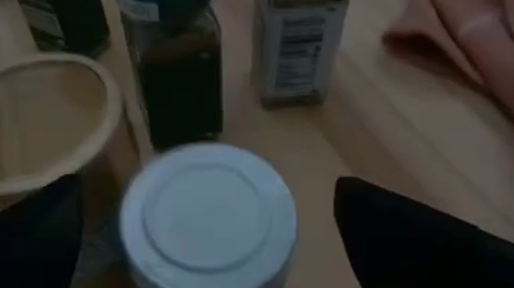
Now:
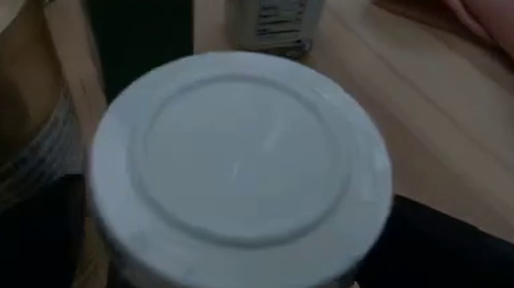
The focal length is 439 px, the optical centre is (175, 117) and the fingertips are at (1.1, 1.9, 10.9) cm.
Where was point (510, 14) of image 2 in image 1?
[505, 66]
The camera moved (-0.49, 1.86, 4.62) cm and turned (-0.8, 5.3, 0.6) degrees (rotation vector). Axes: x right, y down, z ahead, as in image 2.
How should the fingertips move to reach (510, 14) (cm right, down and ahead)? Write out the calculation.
Same point in image 1: (505, 66)
Lens distortion: small
Corrected for the turn = (505, 66) rotated by (0.8, -5.3, -0.6) degrees = (445, 60)
Shift in x = 445 - 510 = -65 px
Pixels from centre = 445 - 175 = 270 px
Depth = (focal length * move right - pixels from centre * move ahead) / shift = (439 * (-0.49) - 270 * 4.62) / (-65) = (-215.11 - 1247.4) / (-65) = -1462.51 / (-65) = 22.5 cm
Right of the camera: about 17.4 cm
Down from the camera: about -5.4 cm
Offset = (right, down, depth) - fingertips = (17.4, -5.4, 22.5) - (1.1, 1.9, 10.9) = (16.3, -7.3, 11.6) cm
Would closing now pinch that exact spot? no
